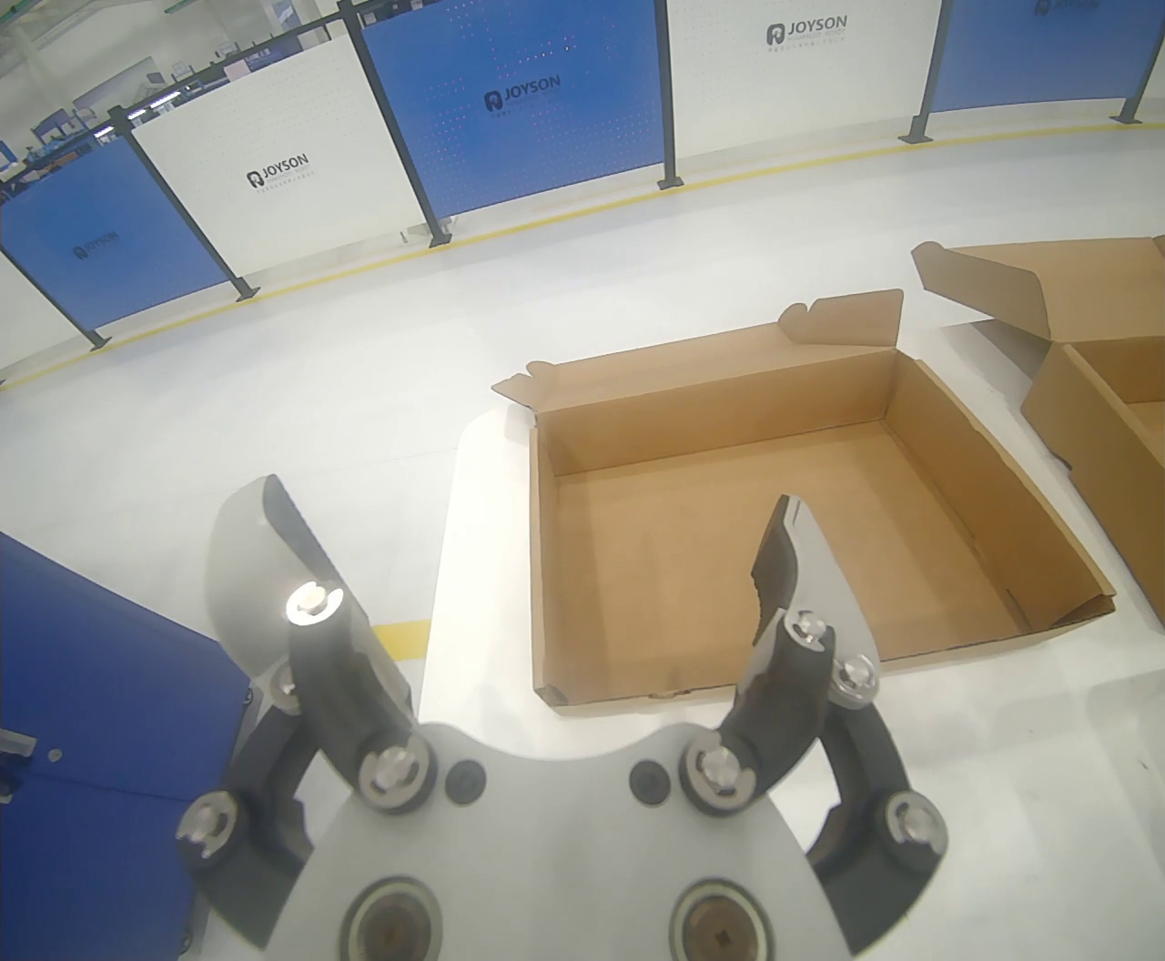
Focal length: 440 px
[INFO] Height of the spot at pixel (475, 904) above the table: 0.253 m
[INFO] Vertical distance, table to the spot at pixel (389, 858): 0.253 m
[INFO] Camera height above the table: 0.317 m
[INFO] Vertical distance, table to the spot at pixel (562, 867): 0.250 m
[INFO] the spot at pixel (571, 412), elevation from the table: 0.063 m
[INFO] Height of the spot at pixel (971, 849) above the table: 0.000 m
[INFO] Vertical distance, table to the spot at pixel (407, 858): 0.253 m
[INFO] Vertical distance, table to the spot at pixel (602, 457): 0.015 m
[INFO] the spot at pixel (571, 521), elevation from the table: 0.000 m
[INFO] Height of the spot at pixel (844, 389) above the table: 0.040 m
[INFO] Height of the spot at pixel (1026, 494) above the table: 0.067 m
